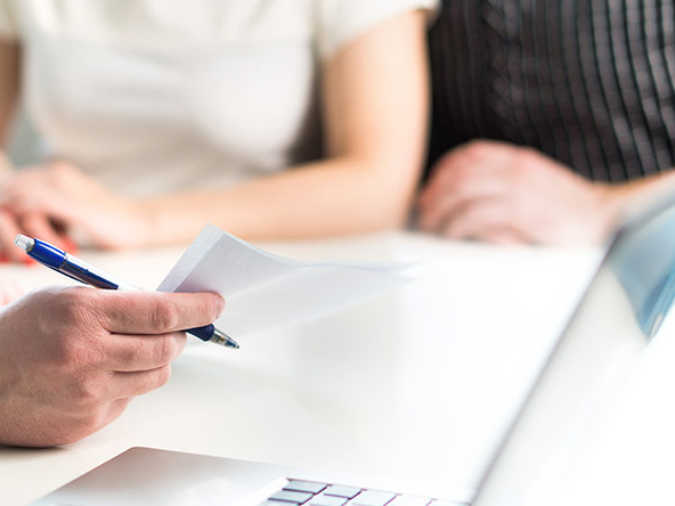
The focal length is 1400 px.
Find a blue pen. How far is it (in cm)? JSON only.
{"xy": [100, 279], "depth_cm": 79.2}
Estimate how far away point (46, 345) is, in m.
0.764
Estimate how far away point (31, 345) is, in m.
0.769
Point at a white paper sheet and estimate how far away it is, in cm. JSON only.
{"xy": [274, 282], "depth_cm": 82.1}
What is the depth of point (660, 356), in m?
0.908
